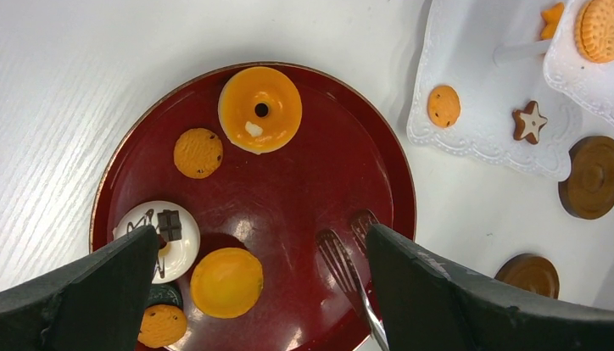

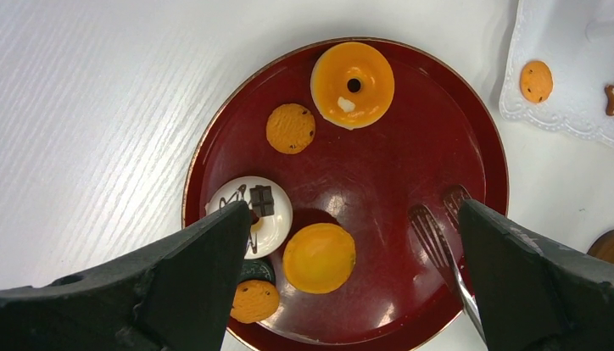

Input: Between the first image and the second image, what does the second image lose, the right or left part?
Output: right
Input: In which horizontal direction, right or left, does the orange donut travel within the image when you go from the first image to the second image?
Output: right
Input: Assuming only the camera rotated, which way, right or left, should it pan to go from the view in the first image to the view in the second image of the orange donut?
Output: left
